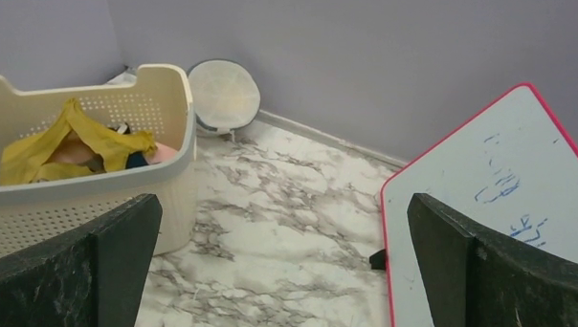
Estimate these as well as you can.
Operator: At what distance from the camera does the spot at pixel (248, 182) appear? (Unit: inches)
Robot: About 30.4 inches from the camera.
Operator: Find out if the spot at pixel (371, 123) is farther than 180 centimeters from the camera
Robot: no
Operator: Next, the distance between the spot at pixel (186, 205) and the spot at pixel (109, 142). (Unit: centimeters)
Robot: About 14.2 centimeters apart.
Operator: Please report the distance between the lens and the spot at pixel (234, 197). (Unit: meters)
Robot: 0.745 meters from the camera.
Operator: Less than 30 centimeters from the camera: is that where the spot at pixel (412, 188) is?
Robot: no
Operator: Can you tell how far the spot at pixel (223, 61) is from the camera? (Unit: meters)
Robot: Close to 0.843 meters.
